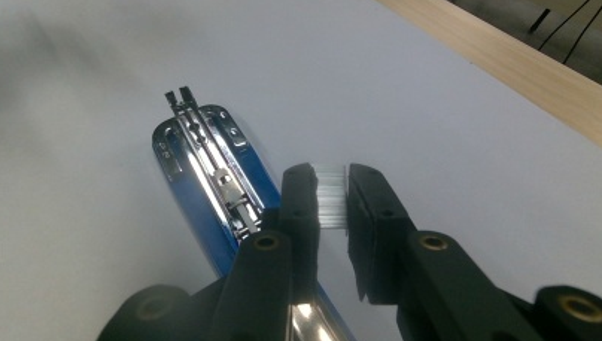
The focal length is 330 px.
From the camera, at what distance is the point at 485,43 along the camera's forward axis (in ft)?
1.078

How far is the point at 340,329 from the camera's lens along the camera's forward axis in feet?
0.424

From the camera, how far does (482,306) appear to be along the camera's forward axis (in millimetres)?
52

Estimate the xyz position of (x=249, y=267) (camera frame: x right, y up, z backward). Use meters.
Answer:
(-0.010, -0.019, -0.062)

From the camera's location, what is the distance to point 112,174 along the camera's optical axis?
0.697 feet

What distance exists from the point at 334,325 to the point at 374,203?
74 mm

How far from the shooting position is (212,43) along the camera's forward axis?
0.964ft

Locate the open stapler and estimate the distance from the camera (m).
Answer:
(209,171), 0.179 m

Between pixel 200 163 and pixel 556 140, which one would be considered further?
pixel 556 140

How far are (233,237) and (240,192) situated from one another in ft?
0.078

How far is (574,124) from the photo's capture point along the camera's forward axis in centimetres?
26.8

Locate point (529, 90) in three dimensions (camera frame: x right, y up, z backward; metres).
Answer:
(0.207, 0.073, -0.291)

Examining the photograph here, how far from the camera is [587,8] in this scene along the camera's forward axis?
993 millimetres

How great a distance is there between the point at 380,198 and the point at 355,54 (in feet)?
0.760

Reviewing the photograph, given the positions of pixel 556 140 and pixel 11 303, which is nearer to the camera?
pixel 11 303

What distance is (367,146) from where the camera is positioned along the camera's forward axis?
0.227 meters

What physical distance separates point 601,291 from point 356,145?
15.6 centimetres

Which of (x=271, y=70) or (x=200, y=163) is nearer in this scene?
(x=200, y=163)
